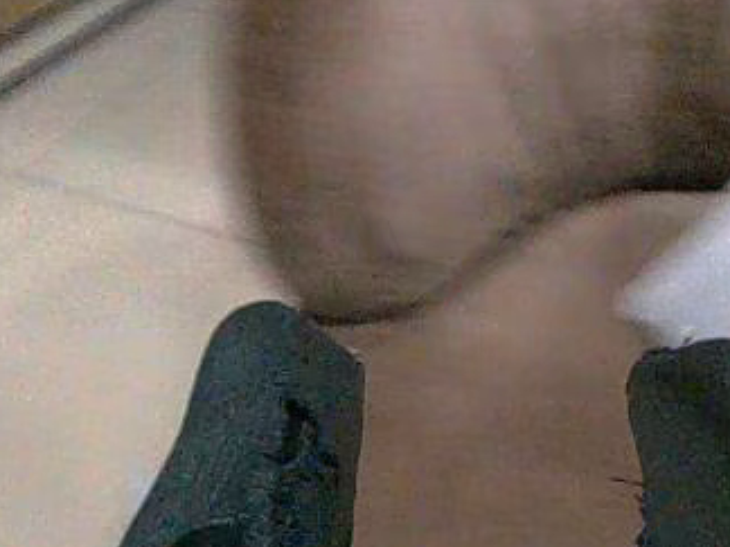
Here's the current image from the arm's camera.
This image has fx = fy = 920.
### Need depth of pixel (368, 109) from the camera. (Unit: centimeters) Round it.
57 centimeters

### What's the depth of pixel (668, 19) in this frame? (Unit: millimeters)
648 millimeters

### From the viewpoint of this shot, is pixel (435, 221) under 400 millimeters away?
no

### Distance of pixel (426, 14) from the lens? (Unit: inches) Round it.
23 inches

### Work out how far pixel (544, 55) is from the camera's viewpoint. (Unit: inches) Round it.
25 inches

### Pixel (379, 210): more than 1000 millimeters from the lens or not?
no

